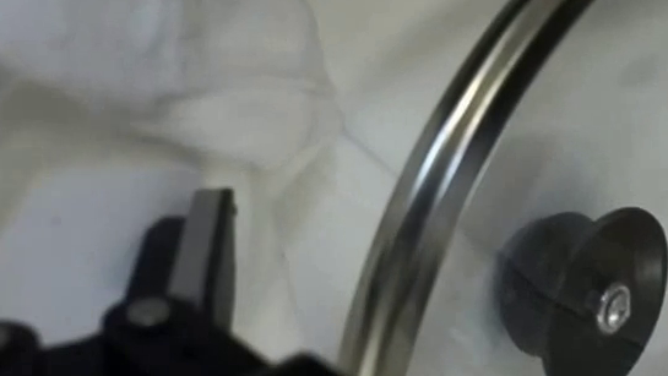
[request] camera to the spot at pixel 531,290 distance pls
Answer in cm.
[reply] Approximately 27.8 cm.
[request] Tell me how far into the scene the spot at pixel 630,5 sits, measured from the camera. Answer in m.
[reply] Roughly 0.274 m.
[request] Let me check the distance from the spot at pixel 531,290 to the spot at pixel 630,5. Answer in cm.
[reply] Just about 9.2 cm.
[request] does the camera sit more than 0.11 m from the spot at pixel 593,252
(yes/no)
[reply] Yes
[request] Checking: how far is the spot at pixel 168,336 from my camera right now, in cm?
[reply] Close to 11.1 cm.
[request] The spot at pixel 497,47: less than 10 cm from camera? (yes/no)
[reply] No
